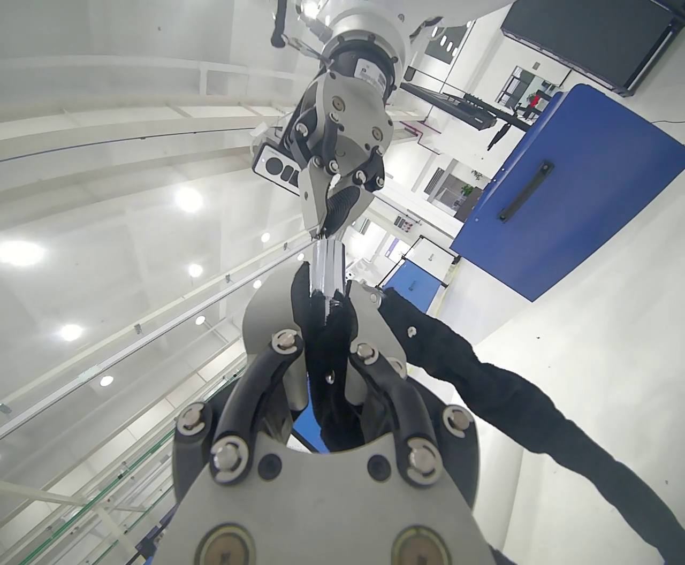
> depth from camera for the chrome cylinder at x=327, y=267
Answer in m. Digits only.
0.13
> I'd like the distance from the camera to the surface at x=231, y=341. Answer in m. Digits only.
5.99
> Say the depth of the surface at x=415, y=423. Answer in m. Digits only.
0.07
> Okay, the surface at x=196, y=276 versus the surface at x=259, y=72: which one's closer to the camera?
surface at x=259, y=72
